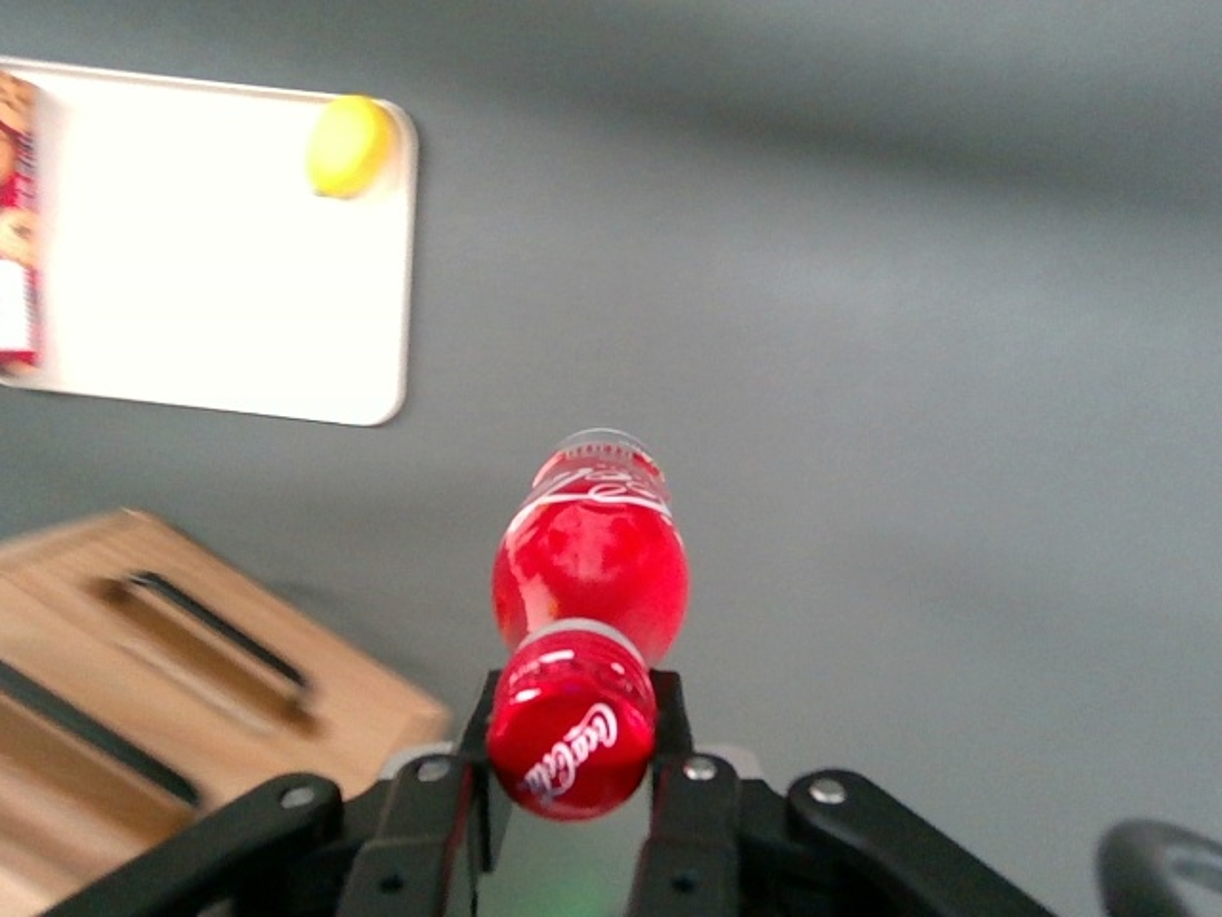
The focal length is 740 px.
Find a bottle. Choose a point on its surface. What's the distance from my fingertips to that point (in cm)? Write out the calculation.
Where the fingertips would meet: pixel (573, 712), depth ≈ 15.5 cm
Bottle: pixel (592, 564), depth ≈ 16.4 cm
Forward = object depth - fingertip depth = 16.4 - 15.5 = 0.9 cm
Right of the fingertips ≈ 0.4 cm
Down from the fingertips ≈ -3.0 cm
Distance = sqrt(forward^2 + right^2 + down^2) = sqrt(0.9^2 + 0.4^2 + (-3.0)^2) = 3.2 cm
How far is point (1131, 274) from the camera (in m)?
0.590
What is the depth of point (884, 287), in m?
0.597
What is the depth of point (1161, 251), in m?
0.587
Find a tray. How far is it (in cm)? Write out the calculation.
Location: (210, 285)
Edge pixels: (43, 226), (410, 266)
Apparent size = sqrt((410 - 43)^2 + (266 - 226)^2) = 369 px
Real size ≈ 30.6 cm
Depth = focal length * real size / apparent size = 740 * 30.6 / 369 = 61.4 cm
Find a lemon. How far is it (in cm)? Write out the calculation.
Location: (354, 132)
Edge pixels: (349, 96), (349, 195)
Apparent size = 195 - 96 = 99 px
Real size ≈ 7.1 cm
Depth = focal length * real size / apparent size = 740 * 7.1 / 99 = 53.1 cm
